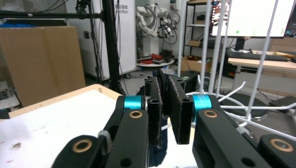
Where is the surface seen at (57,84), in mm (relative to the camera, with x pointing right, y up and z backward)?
(-1112, 0, -1867)

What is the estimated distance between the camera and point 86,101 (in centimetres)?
64.8

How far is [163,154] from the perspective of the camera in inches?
7.79

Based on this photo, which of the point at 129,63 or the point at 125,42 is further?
the point at 129,63

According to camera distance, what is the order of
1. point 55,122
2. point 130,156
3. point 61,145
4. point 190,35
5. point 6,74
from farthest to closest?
point 190,35 → point 6,74 → point 55,122 → point 61,145 → point 130,156

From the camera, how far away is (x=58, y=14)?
116.5 centimetres

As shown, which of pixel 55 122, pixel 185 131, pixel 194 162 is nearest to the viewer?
pixel 185 131

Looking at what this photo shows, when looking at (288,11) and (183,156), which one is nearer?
(183,156)

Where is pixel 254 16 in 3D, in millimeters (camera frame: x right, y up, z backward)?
(935, 597, -1343)

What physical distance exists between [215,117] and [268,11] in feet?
5.567

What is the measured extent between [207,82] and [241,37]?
0.542 metres

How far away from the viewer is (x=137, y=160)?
0.047m

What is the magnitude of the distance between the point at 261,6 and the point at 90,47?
207.7cm

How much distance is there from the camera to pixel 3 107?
1616 millimetres

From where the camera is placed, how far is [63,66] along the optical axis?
1875mm

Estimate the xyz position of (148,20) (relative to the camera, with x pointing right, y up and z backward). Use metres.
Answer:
(0.019, 1.229, -2.960)

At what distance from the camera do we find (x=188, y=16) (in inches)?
123.53

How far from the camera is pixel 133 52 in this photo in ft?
8.822

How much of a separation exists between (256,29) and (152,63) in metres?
1.877

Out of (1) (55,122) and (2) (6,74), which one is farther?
(2) (6,74)

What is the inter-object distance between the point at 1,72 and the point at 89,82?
1122 millimetres

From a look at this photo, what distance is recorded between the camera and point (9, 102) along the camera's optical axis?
1703 millimetres

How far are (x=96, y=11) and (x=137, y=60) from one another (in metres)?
1.402
